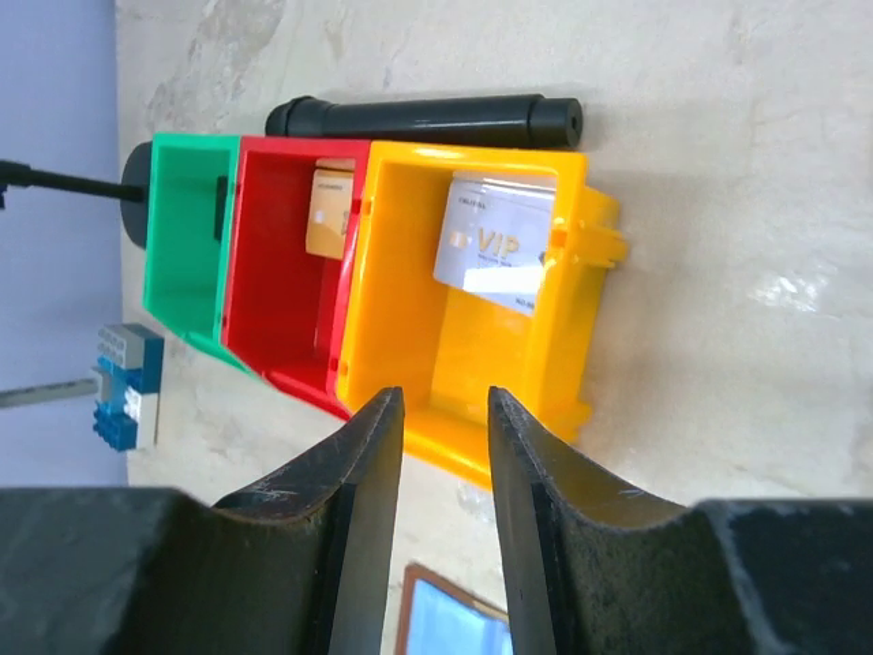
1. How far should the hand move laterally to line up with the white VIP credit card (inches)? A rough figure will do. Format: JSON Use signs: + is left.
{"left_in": -1}
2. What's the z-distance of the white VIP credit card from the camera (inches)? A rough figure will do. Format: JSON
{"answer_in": 11}
